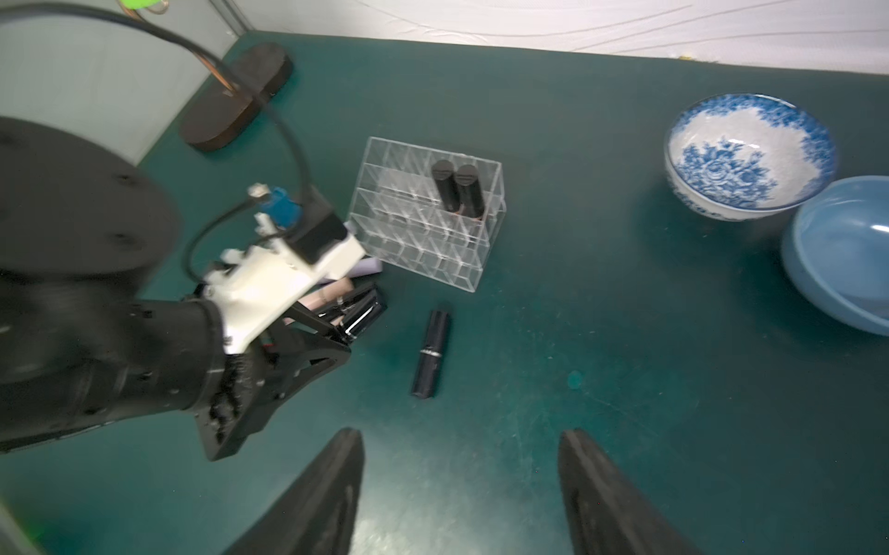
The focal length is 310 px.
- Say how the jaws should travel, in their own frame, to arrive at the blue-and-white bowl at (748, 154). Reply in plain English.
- Move the gripper 10.9 inches to the right, 1.9 inches up and 9.8 inches forward.
